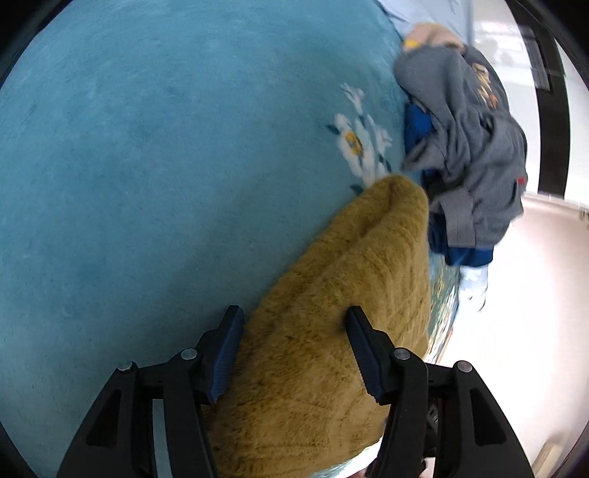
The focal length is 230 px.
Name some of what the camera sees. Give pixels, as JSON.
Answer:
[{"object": "grey sweatshirt", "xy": [475, 147]}, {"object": "teal floral blanket", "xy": [147, 147]}]

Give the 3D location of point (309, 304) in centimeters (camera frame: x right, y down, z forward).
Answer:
(0.8, 2.6, 11.0)

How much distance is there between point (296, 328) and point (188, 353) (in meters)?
0.051

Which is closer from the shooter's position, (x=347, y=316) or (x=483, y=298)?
(x=347, y=316)

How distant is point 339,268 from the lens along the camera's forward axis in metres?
0.121

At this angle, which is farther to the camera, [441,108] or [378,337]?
[441,108]

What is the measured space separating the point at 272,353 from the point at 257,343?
11mm

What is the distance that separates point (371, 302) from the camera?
11.9cm

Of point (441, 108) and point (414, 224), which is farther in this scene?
point (441, 108)

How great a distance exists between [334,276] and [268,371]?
0.059 meters

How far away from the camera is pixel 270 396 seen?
8.8 cm

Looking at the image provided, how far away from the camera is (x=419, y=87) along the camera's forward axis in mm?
193

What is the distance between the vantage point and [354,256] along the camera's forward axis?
0.125 m

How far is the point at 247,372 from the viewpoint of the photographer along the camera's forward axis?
94mm

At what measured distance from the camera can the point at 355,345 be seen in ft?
0.323

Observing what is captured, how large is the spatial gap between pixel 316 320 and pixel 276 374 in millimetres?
32

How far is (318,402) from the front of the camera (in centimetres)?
10.1

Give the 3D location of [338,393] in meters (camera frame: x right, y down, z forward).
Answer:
(0.026, 0.081, 0.109)
